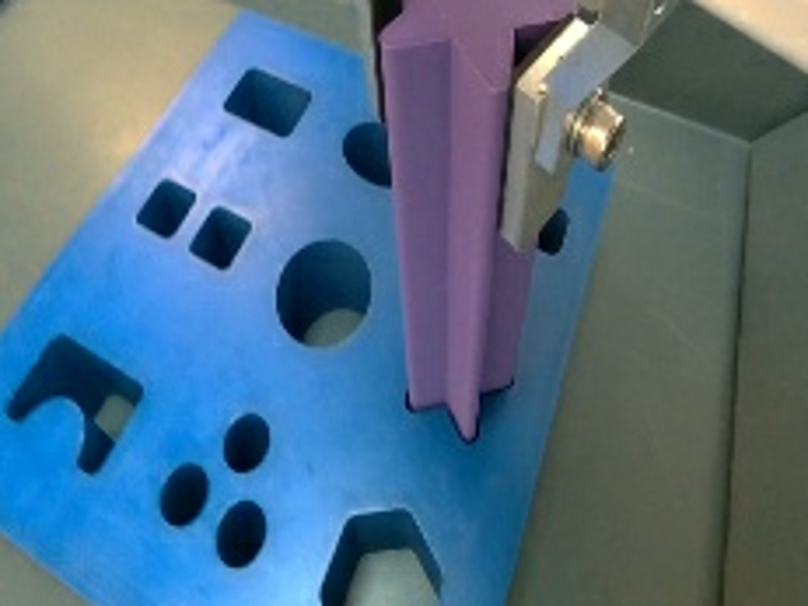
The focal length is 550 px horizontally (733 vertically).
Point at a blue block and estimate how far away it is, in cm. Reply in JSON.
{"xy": [246, 481], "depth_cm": 21.6}
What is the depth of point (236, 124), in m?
0.29
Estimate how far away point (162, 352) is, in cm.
23.8
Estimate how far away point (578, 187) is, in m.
0.28
